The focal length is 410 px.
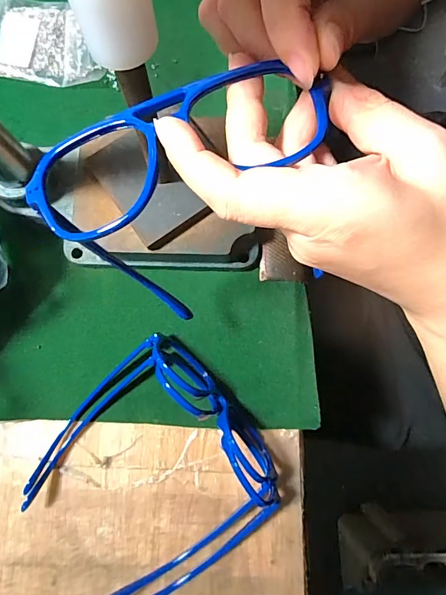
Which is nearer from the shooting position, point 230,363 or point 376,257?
point 376,257

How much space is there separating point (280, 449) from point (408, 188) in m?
0.220

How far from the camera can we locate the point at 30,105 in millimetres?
329

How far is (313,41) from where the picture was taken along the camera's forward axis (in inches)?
5.27

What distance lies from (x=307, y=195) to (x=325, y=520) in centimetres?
97.2

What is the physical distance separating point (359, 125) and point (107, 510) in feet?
0.929

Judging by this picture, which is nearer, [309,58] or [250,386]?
[309,58]

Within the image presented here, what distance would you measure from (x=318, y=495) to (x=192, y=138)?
1019 mm

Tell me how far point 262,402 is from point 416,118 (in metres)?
0.215

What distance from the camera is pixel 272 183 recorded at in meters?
0.128

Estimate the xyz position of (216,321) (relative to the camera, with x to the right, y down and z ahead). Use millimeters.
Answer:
(-5, 15, 312)

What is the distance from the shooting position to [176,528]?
294mm

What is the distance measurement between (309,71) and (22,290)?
0.262 meters

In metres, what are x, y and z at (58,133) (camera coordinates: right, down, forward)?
(-0.139, -0.140, 0.331)

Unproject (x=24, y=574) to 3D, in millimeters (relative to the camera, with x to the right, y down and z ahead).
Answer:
(-131, 180, 286)

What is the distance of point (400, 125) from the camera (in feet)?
0.456

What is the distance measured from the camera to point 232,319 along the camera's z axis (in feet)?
1.024

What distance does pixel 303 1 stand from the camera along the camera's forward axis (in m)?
0.130

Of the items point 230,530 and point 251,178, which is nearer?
point 251,178

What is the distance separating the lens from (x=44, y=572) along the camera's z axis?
0.940ft

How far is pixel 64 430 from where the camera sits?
0.968 feet
